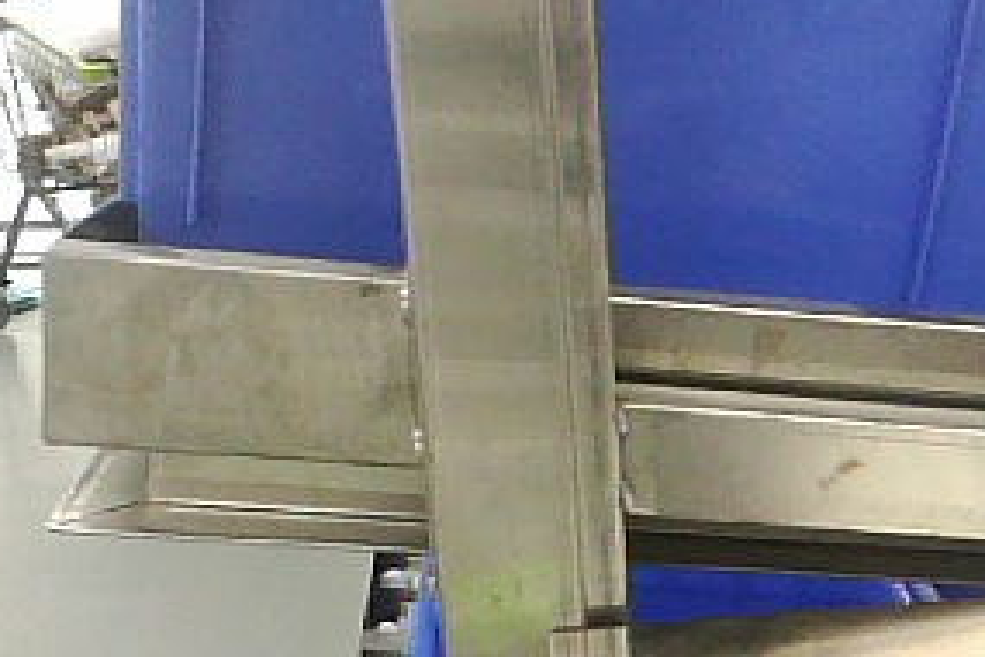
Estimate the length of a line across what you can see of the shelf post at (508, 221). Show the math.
Physical size ≈ 6.1 cm
Edges: (407, 228), (607, 215)
Apparent size = sqrt((607 - 407)^2 + (228 - 215)^2) = 200 px
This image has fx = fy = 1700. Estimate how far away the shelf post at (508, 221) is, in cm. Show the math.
Depth = focal length * physical size / apparent size = 1700 * 6.1 / 200 = 51.9 cm
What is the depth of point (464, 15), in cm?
49.6
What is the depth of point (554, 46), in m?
0.502
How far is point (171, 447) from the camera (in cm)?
59.3
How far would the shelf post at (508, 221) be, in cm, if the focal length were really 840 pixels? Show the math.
Depth = focal length * physical size / apparent size = 840 * 6.1 / 200 = 25.6 cm
